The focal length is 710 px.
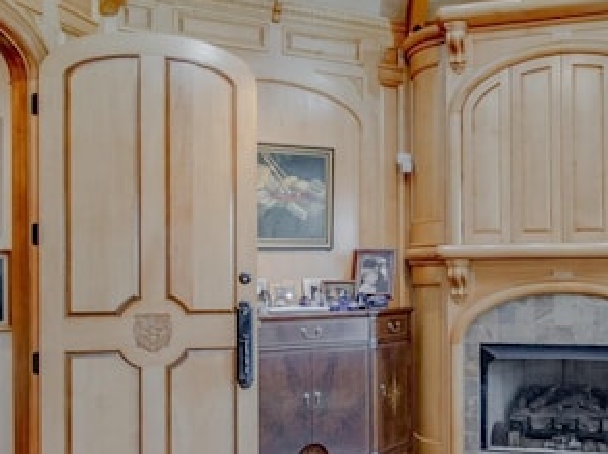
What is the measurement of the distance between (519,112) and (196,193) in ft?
6.37

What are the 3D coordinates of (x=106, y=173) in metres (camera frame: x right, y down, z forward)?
(-0.95, -0.26, 3.67)

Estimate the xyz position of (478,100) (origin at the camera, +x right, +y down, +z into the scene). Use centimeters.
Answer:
(106, -77, 426)

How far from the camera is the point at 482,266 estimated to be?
4217 millimetres

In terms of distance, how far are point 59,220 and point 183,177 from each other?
0.62 metres

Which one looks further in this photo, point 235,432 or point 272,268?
point 272,268

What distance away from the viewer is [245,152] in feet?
12.7

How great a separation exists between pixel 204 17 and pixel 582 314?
2.86 m

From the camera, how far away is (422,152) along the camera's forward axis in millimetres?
4586

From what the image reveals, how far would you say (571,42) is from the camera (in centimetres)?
406

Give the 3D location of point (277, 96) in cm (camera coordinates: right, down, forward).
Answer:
(-15, -82, 458)

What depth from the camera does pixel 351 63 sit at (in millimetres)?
4762

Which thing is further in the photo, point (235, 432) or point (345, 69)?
point (345, 69)

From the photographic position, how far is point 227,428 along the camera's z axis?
370cm

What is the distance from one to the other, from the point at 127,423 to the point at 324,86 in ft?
7.81

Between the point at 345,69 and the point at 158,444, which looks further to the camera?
the point at 345,69

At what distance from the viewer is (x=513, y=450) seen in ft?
13.4

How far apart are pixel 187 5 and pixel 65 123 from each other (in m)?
1.21

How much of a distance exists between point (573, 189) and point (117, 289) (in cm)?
256

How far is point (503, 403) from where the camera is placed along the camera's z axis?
439 cm

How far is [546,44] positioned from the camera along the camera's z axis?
411 cm
